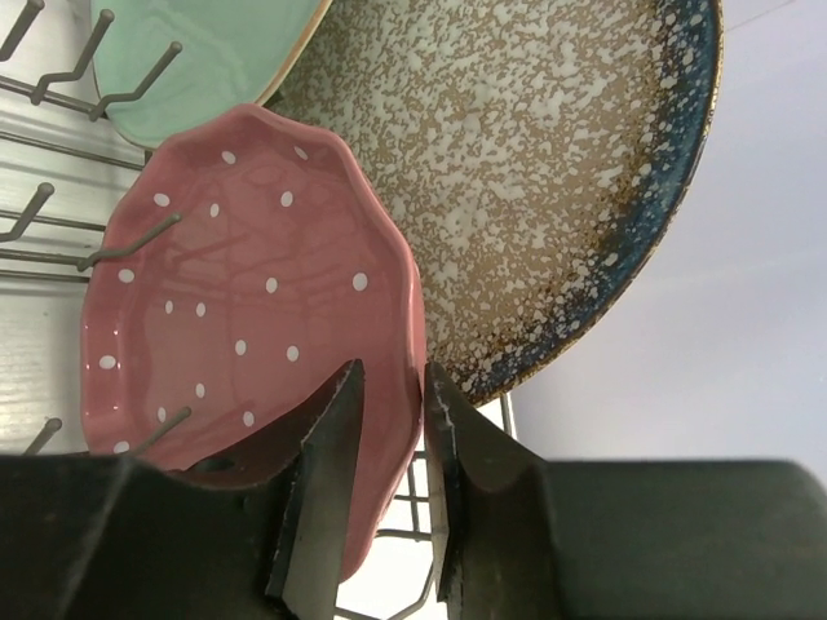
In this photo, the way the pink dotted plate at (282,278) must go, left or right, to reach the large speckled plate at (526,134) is right.
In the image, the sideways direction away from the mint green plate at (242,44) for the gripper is right.
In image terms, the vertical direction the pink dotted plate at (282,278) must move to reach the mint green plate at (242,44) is up.
